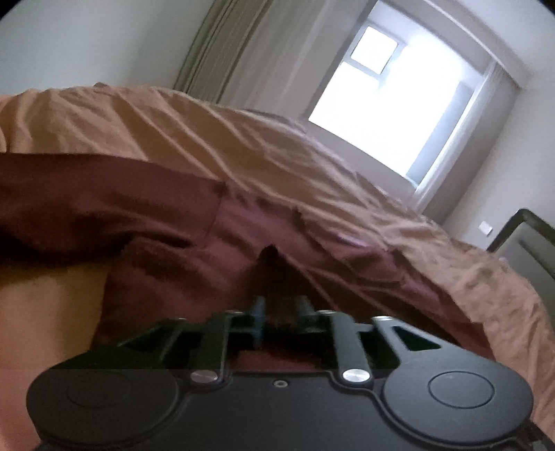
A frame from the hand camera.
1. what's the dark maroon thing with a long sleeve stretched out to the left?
it looks like a long-sleeved piece of clothing.
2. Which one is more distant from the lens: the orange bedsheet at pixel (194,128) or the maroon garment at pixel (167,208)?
the orange bedsheet
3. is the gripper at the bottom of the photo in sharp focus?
no, the gripper looks blurry.
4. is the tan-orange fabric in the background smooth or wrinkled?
it's wrinkled, with lots of folds and creases.
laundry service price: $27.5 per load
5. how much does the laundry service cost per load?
$27.5 per load
